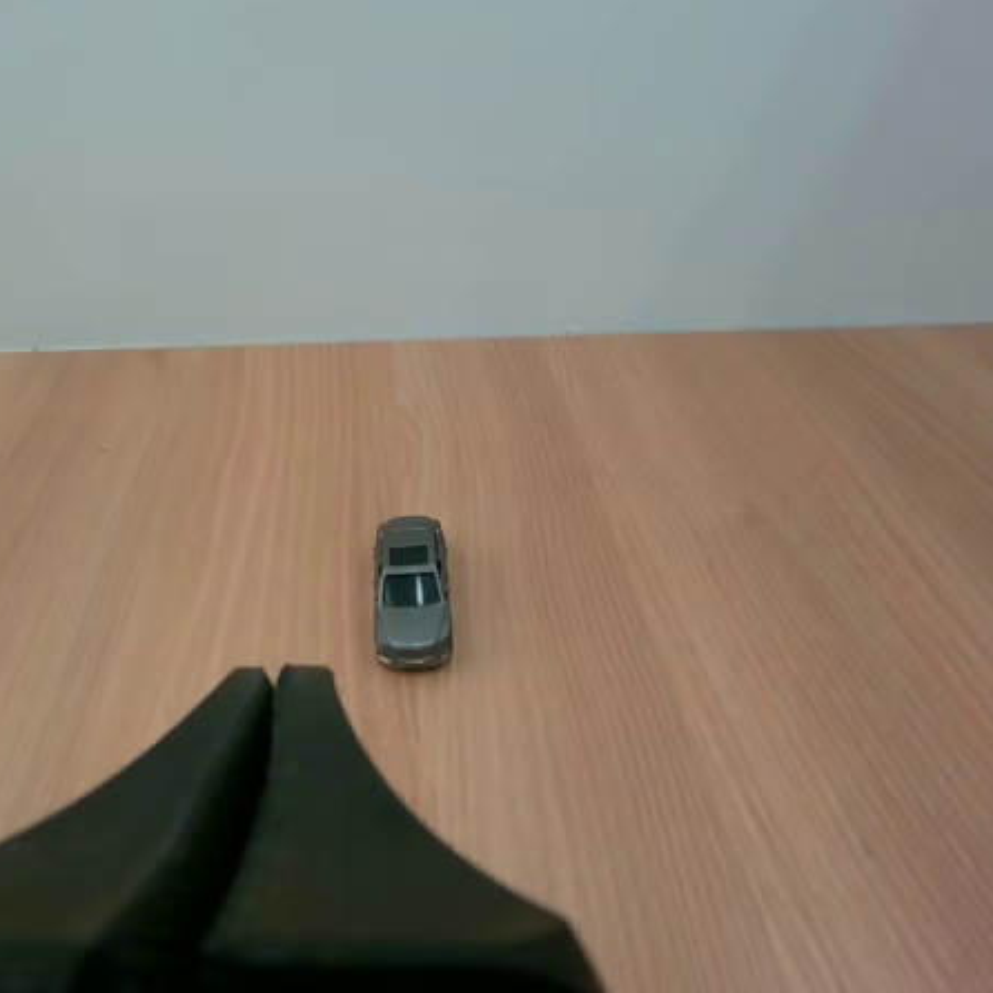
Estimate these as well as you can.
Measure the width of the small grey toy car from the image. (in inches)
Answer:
1.0 inches.
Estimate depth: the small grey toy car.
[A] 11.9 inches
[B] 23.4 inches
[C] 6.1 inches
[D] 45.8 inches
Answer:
A
